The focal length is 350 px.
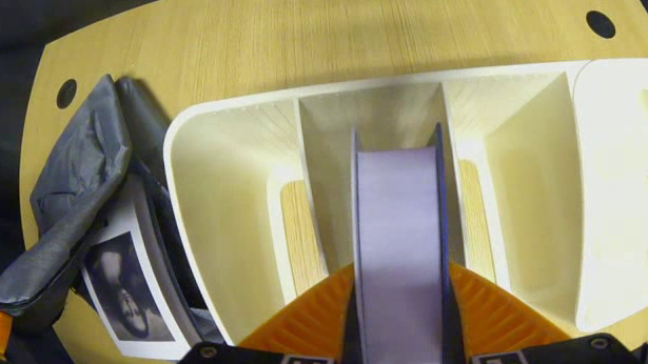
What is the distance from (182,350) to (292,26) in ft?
1.44

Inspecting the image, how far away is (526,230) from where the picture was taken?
0.25 m

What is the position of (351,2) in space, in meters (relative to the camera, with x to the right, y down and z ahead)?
(0.026, -0.250, 0.361)

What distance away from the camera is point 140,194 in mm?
328

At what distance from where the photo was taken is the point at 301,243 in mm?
342

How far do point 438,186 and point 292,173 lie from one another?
0.23m

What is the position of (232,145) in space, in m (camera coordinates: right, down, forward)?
(-0.068, -0.028, 0.240)

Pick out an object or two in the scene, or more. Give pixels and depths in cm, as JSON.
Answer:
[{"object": "white bookshelf", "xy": [610, 167], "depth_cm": 15.4}, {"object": "book", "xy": [399, 241], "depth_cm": 13.0}]

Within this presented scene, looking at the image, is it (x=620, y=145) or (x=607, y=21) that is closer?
(x=620, y=145)

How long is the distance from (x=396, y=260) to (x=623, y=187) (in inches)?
6.49

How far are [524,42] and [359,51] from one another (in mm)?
205

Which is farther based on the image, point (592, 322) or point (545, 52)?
point (545, 52)

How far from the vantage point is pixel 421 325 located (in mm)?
121

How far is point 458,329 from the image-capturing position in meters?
0.10

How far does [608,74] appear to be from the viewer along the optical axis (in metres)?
0.14

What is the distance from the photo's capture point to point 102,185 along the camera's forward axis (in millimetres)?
296

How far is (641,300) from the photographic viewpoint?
157mm

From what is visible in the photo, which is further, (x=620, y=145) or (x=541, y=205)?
(x=541, y=205)
